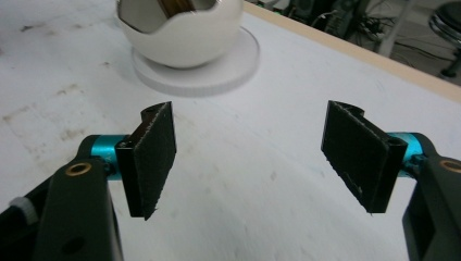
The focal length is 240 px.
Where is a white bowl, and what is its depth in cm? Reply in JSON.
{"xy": [192, 37], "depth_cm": 22.2}
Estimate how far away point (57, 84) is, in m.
0.28
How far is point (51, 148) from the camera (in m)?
0.22
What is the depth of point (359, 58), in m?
0.34
